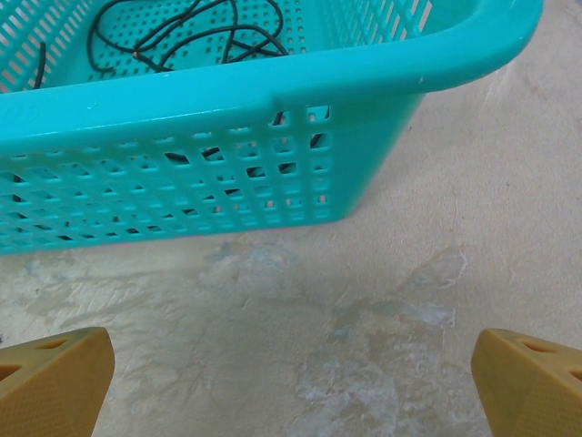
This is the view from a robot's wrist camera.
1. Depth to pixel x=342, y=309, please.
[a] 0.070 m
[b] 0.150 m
b
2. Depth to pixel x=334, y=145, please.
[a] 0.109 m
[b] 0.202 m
a
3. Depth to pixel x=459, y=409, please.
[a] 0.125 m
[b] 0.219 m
a
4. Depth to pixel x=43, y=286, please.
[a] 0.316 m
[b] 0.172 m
b
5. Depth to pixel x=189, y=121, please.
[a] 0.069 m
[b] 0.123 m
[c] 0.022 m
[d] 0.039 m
a
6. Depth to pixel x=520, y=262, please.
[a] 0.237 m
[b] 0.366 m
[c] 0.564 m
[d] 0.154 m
d
